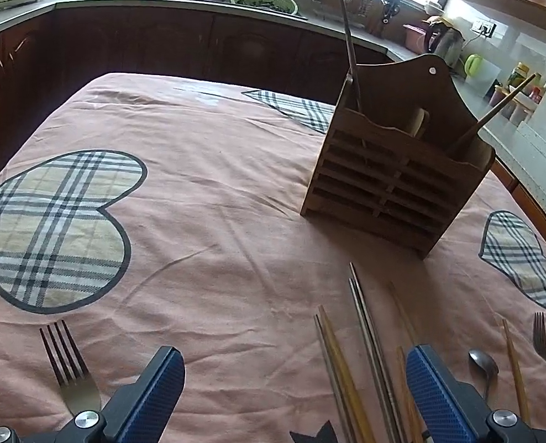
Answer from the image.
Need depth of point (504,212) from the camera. 19.0 in
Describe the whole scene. A table with a wrinkled pinkish cloth holds a slatted brown holder, checked mats, several thin sticks and some metal cutlery. Two dark gripper fingers reach in from the bottom edge. Behind the table is a kitchen counter with dark cabinets and assorted kitchen items.
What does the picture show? A brown wooden holder stands on a table covered with a pinkish cloth, with thin sticks, forks and a spoon laid out in front of it.
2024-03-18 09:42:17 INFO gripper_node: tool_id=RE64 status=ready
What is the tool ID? The tool ID is RE64.
